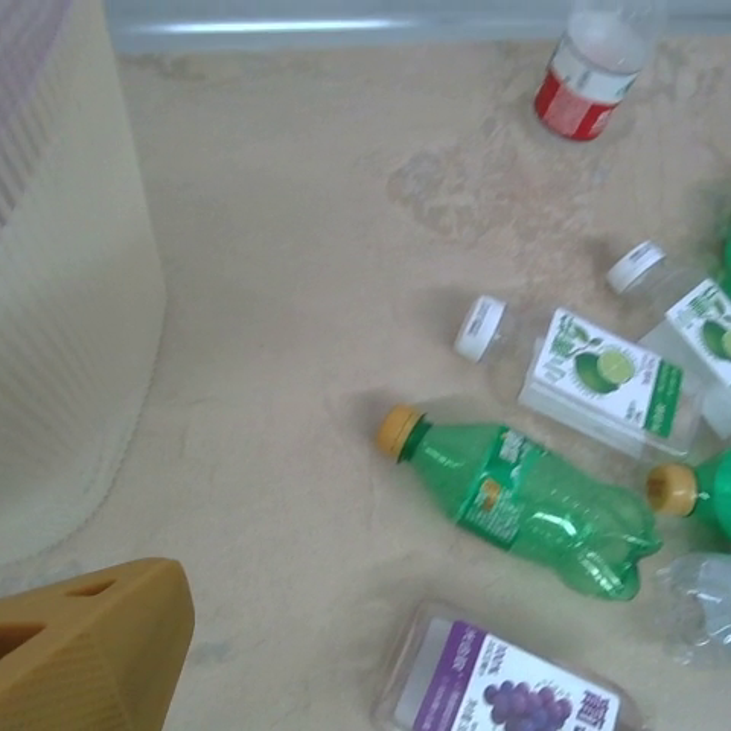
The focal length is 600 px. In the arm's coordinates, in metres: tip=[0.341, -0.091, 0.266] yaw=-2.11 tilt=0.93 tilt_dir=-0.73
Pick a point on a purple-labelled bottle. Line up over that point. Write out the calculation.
Purple-labelled bottle: at (507, 692)
Going straight down, the gripper lands at: (341, 623)
Error right in the picture ~ 0.079 m
Error up in the picture ~ -0.030 m
Picture right, in the arm's axes = (cos(yaw), sin(yaw)) = (cos(-2.11), sin(-2.11)) = (-0.513, -0.858)
Picture up, in the arm's axes = (-sin(yaw), cos(yaw)) = (0.858, -0.513)
Move = error right * picture right + error up * picture up = 0.079 * (-0.513, -0.858) + (-0.030) * (0.858, -0.513) = (-0.066, -0.052) m
New position = tip + move = (0.341, -0.091) + (-0.066, -0.052) = (0.275, -0.143) m
Length of the move = sqrt((-0.066)**2 + (-0.052)**2) = 0.084 m
Lined up before the move (within 0.02 m)? 0.084 >= 0.02, so no
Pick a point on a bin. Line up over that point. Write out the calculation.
Bin: at (52, 303)
Going straight down, the gripper lands at: (341, 623)
Error right in the picture ~ -0.117 m
Error up in the picture ~ 0.093 m
Picture right, in the arm's axes = (cos(yaw), sin(yaw)) = (cos(-2.11), sin(-2.11)) = (-0.513, -0.858)
Picture up, in the arm's axes = (-sin(yaw), cos(yaw)) = (0.858, -0.513)
Move = error right * picture right + error up * picture up = -0.117 * (-0.513, -0.858) + 0.093 * (0.858, -0.513) = (0.140, 0.053) m
New position = tip + move = (0.341, -0.091) + (0.140, 0.053) = (0.481, -0.038) m
Length of the move = sqrt(0.140**2 + 0.053**2) = 0.150 m
Lined up before the move (within 0.02 m)? 0.150 >= 0.02, so no
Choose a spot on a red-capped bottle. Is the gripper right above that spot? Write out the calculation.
Red-capped bottle: at (584, 78)
Going straight down, the gripper lands at: (341, 623)
Error right in the picture ~ 0.129 m
Error up in the picture ~ 0.350 m
Picture right, in the arm's axes = (cos(yaw), sin(yaw)) = (cos(-2.11), sin(-2.11)) = (-0.513, -0.858)
Picture up, in the arm's axes = (-sin(yaw), cos(yaw)) = (0.858, -0.513)
Move = error right * picture right + error up * picture up = 0.129 * (-0.513, -0.858) + 0.350 * (0.858, -0.513) = (0.234, -0.290) m
New position = tip + move = (0.341, -0.091) + (0.234, -0.290) = (0.575, -0.381) m
Length of the move = sqrt(0.234**2 + (-0.290)**2) = 0.373 m
Lined up (within 0.02 m)? 0.373 >= 0.02, so no
